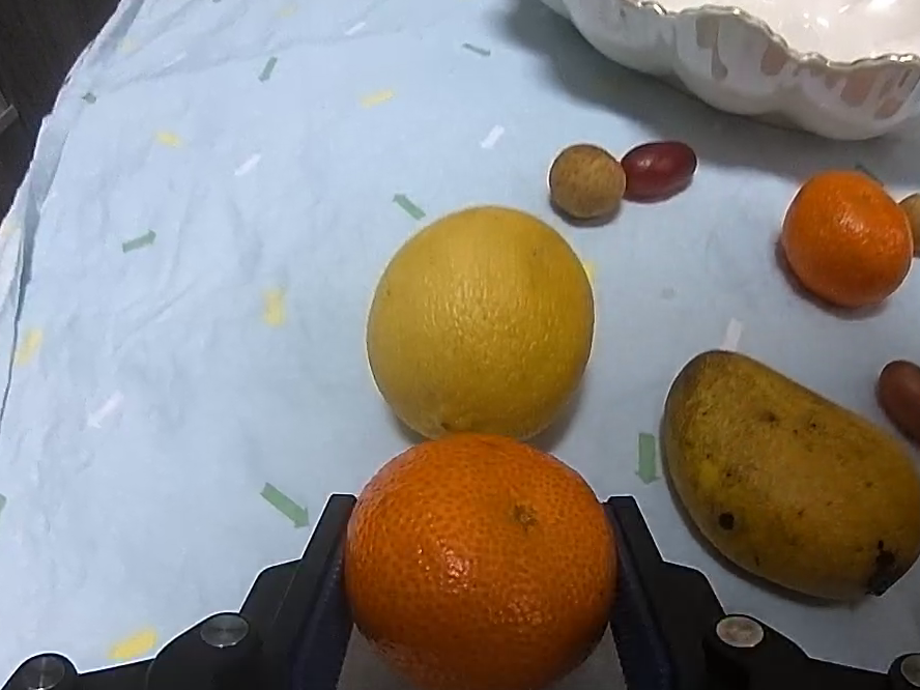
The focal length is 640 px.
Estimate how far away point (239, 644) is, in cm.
7.0
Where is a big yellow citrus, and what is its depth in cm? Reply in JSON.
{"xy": [479, 320], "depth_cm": 12.9}
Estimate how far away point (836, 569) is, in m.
0.116
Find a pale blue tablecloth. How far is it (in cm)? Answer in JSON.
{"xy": [199, 225], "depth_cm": 21.2}
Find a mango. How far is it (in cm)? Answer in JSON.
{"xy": [794, 475], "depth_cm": 12.4}
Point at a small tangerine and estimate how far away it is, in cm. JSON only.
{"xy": [846, 238], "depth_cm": 17.0}
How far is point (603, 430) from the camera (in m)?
0.167
